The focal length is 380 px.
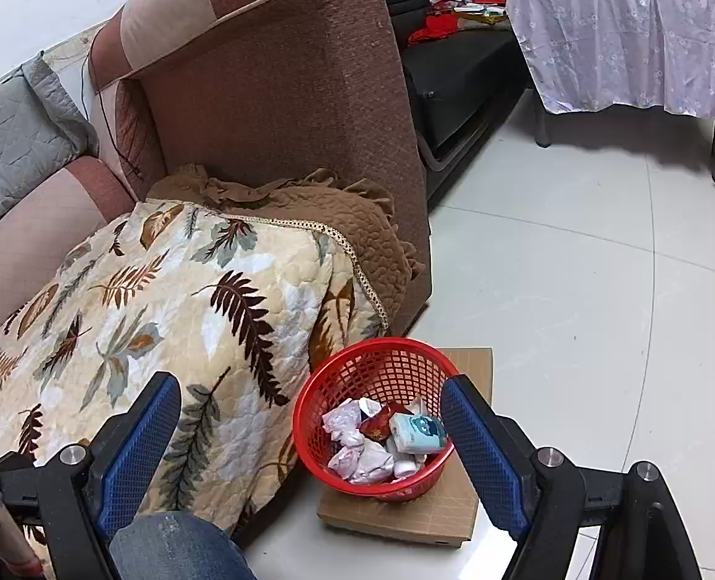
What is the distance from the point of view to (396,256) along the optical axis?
58.9 centimetres

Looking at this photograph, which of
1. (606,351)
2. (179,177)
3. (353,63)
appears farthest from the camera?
(179,177)

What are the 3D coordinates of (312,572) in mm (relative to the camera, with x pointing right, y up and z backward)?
(-63, -507, -538)

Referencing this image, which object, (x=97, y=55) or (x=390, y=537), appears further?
(x=97, y=55)

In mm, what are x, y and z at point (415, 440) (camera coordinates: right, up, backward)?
(77, -189, -448)

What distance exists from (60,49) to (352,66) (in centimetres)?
111.2

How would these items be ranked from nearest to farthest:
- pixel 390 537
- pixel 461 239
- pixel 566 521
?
pixel 566 521 → pixel 390 537 → pixel 461 239

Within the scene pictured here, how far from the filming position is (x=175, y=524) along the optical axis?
25.9 centimetres

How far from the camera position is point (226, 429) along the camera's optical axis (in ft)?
1.379

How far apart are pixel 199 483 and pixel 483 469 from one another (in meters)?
0.430

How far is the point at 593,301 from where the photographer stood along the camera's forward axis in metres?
0.824

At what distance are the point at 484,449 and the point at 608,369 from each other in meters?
0.805

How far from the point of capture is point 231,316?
17.76 inches

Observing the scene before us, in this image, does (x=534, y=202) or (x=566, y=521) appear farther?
(x=534, y=202)

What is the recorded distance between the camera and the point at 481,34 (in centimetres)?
159.7

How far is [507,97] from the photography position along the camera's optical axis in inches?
65.31

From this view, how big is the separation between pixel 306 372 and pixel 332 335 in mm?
63

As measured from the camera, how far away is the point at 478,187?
130.9 centimetres

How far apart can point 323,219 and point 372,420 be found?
296 mm

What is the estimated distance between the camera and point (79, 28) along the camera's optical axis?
0.800 metres

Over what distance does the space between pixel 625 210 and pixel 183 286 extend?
1.286 m

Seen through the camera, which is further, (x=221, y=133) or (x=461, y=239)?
(x=461, y=239)

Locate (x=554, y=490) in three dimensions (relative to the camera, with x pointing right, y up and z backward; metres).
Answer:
(0.045, -0.044, -0.067)
